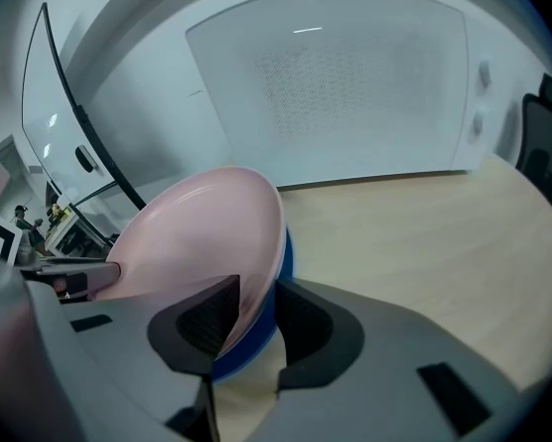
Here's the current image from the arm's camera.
**Question:** The surface at 317,303 and the surface at 280,185: distance? Answer in cm.
**Answer:** Approximately 17.7 cm.

**Question:** I need the depth offset of the surface at 178,163 relative to the surface at 280,185, please. Answer in cm.
**Answer:** Approximately 41.7 cm.

**Question:** Please estimate how far the surface at 178,163 lies from the surface at 364,157. Answer in cm.
**Answer:** Approximately 80.1 cm.

**Question:** Please compare the surface at 378,122 and the surface at 364,157 and say which is nearer to the camera.
**Answer:** The surface at 378,122.

